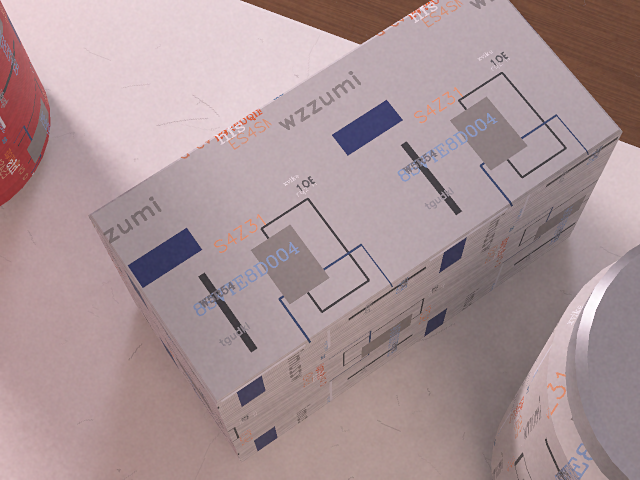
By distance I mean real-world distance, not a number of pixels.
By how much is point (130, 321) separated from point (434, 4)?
0.440ft

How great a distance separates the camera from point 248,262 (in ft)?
0.968

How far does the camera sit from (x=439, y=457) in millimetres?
356

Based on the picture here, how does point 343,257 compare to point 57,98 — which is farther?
point 57,98

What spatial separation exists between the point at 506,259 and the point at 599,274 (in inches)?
3.41

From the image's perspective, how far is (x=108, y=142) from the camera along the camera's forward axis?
392 millimetres

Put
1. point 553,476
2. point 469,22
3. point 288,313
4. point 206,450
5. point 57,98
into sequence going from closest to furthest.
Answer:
1. point 553,476
2. point 288,313
3. point 469,22
4. point 206,450
5. point 57,98

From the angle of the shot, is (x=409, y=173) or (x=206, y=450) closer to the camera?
(x=409, y=173)

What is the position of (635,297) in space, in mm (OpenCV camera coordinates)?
(62, 11, 239)

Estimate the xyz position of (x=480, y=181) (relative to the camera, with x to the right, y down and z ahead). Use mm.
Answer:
(40, -14, 301)

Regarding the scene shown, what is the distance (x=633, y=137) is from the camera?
1.197 m

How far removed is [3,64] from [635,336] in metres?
0.191

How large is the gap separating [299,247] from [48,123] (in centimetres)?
12.7

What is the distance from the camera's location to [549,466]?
26.6 centimetres

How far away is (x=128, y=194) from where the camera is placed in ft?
0.990

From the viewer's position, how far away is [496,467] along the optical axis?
0.337 m

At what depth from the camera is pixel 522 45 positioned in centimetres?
31.4
